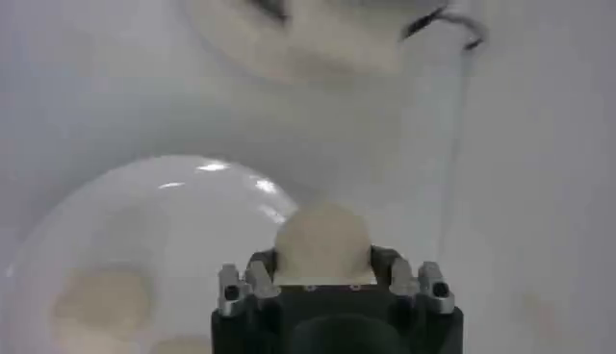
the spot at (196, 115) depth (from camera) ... 0.34 m.
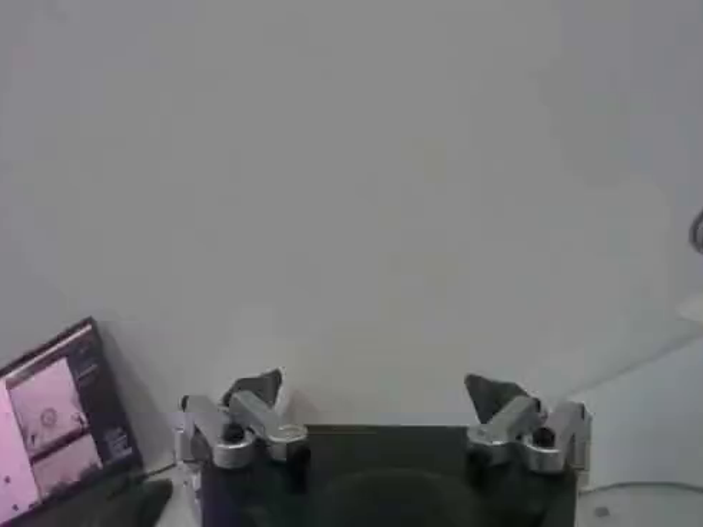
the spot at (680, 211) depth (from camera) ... 0.61 m.
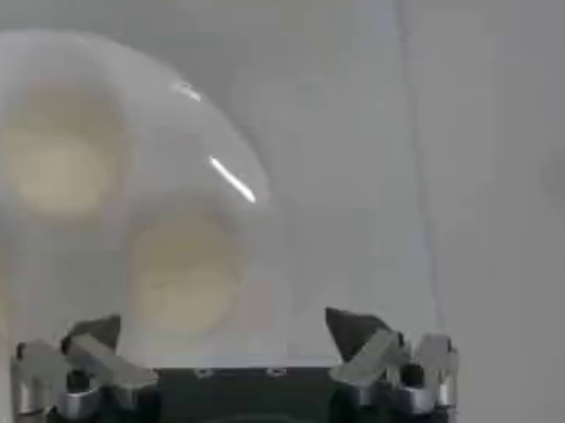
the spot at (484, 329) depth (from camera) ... 0.48 m.
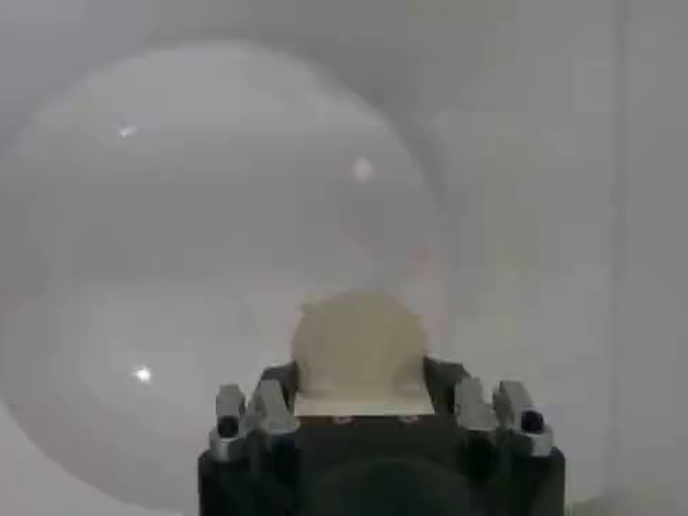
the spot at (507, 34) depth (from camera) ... 0.39 m.
